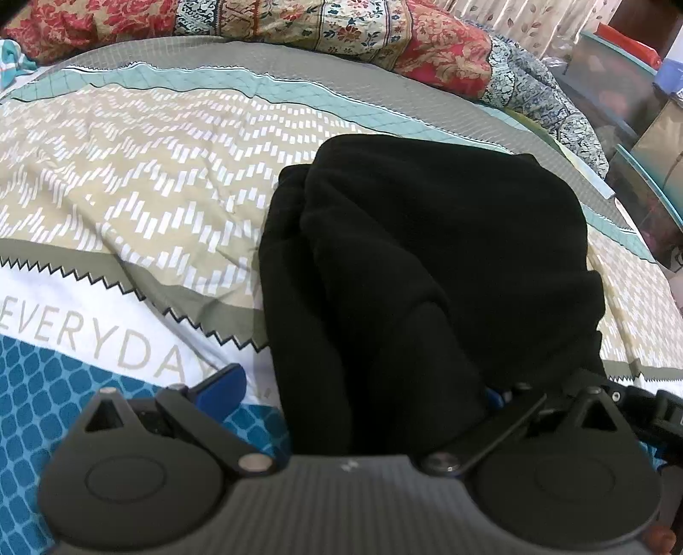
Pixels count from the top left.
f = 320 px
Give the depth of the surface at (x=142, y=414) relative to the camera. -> 2.9 inches
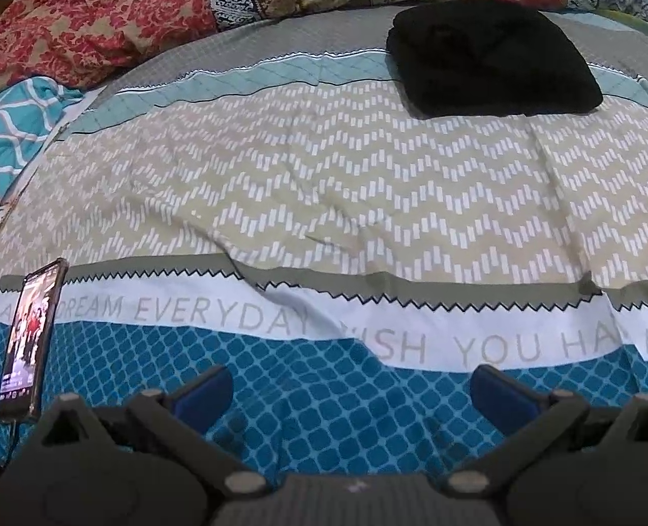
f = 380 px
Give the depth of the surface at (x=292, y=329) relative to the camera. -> 9.2 inches
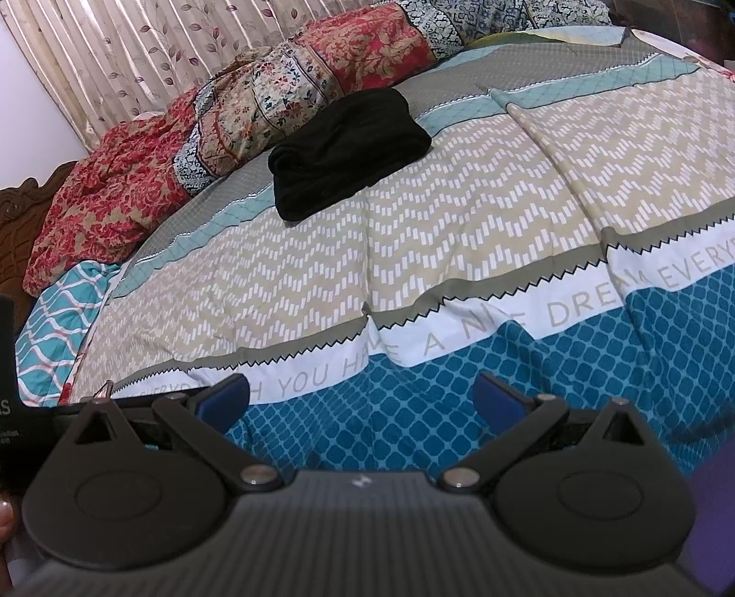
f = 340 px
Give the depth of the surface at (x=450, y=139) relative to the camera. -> 15.4 inches
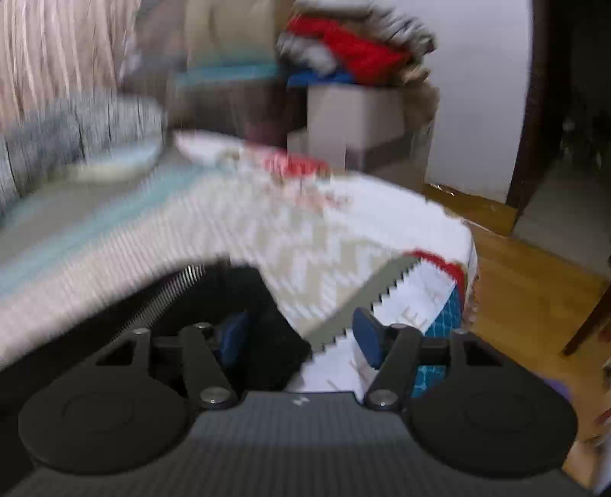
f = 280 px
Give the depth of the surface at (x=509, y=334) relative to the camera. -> 25.0 inches
